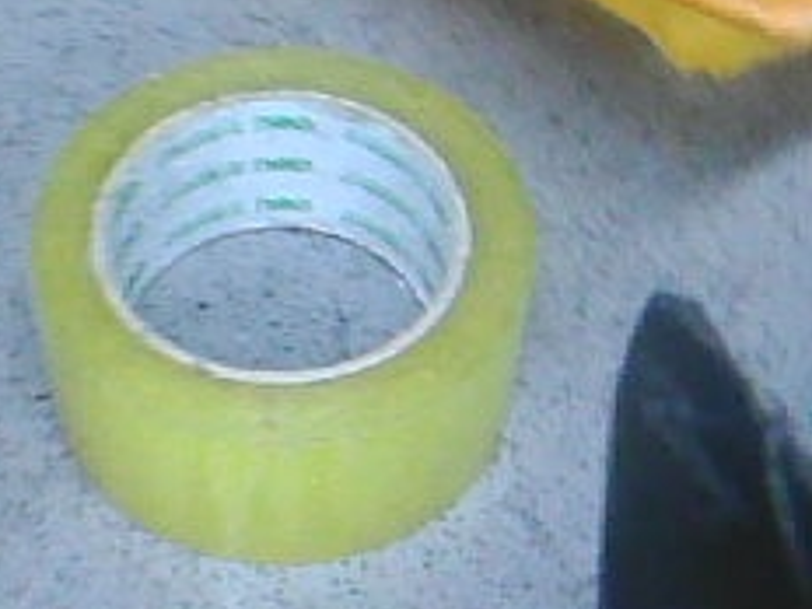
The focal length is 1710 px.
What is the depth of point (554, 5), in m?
0.482
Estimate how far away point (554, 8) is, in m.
0.481
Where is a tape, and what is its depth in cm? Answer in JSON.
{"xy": [320, 463], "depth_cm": 34.2}
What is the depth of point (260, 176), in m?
0.419
